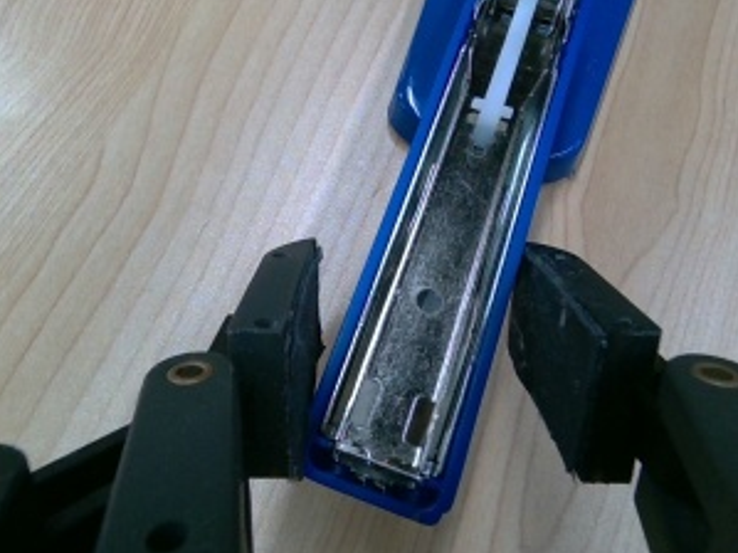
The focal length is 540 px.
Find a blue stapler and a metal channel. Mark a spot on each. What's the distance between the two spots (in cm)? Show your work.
Blue stapler: pixel (514, 48), depth: about 10.0 cm
Metal channel: pixel (391, 423), depth: about 8.4 cm
Difference across the image: about 7.0 cm
Depth difference = 10.0 - 8.4 = 1.6 cm
Total distance = sqrt(difference across the image^2 + depth difference^2) = sqrt(7.0^2 + 1.6^2) = 7.2 cm
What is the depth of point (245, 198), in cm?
13.4
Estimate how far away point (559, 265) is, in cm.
8.9
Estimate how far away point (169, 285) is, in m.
0.127
